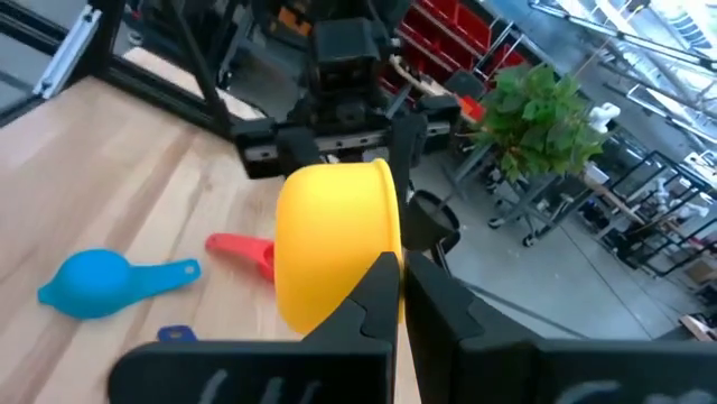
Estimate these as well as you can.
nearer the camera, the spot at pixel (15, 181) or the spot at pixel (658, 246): the spot at pixel (15, 181)
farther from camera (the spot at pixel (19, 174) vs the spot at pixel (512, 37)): the spot at pixel (512, 37)
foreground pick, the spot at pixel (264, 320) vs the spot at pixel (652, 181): the spot at pixel (264, 320)
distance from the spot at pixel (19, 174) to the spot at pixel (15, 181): 1.1 cm
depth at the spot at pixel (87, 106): 52.9 cm
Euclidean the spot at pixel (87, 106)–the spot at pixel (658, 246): 612.1 cm
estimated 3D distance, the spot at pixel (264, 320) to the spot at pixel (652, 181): 568.5 cm
